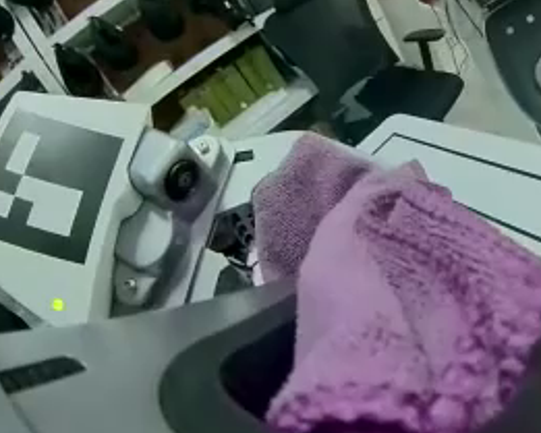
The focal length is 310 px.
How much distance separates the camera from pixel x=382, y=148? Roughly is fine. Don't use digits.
Fifty-four centimetres
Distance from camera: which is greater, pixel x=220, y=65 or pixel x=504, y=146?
Pixel x=220, y=65
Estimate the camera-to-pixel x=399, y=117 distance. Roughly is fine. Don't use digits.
Fifty-six centimetres
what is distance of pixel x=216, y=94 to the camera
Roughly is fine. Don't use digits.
One hundred seventy-four centimetres
